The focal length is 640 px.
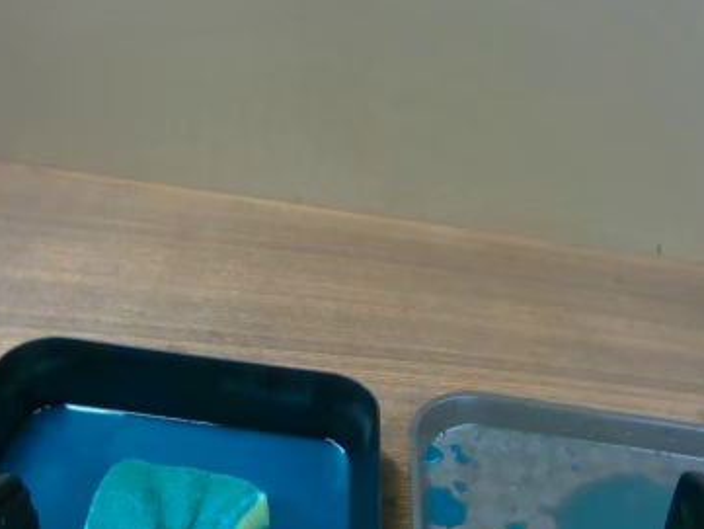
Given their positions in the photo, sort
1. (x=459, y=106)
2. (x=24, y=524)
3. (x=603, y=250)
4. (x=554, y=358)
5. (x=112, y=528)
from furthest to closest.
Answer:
(x=603, y=250)
(x=459, y=106)
(x=554, y=358)
(x=112, y=528)
(x=24, y=524)

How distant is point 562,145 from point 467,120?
3.70 inches

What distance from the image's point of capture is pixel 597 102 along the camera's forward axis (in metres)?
0.571

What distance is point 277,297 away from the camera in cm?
47.2

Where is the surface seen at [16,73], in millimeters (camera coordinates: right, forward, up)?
(-300, 570, 171)

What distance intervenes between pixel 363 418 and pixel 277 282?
0.638 feet

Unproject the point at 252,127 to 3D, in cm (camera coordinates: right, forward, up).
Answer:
(-9.2, 59.0, 12.6)

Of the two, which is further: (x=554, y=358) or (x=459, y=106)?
(x=459, y=106)

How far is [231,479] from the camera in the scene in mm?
269

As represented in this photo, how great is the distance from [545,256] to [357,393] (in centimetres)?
34.0

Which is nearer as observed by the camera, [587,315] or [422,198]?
[587,315]

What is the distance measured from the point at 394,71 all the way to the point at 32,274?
13.30 inches

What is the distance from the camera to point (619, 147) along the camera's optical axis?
1.940 ft

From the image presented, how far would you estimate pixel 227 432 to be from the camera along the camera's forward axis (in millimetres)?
336

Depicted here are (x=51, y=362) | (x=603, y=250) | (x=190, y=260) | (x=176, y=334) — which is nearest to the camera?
(x=51, y=362)

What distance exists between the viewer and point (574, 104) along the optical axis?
0.572 metres

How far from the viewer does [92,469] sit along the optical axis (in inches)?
11.88

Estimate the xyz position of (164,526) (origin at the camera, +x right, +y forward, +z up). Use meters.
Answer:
(-0.074, 0.248, -0.104)

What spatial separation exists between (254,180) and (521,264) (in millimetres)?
264

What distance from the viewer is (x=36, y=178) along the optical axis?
591mm

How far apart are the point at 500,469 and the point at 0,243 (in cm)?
39.7

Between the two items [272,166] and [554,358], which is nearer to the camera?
[554,358]

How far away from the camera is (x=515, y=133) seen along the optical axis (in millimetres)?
587
